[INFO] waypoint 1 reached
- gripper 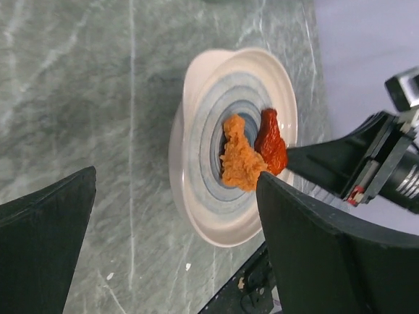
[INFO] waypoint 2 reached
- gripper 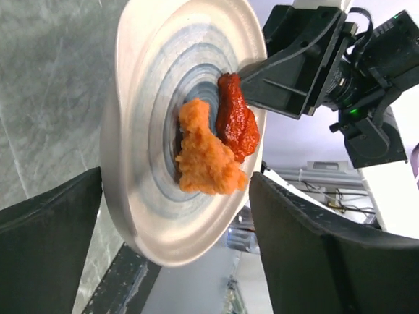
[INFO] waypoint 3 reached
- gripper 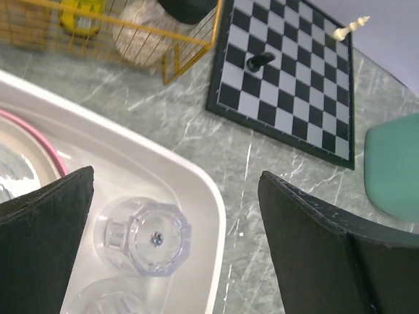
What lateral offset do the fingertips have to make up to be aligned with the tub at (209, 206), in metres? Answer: 0.03 meters right
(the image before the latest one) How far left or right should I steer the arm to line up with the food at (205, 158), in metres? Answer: 0.02 meters right
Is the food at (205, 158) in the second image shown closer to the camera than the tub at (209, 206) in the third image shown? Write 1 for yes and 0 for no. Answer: 1
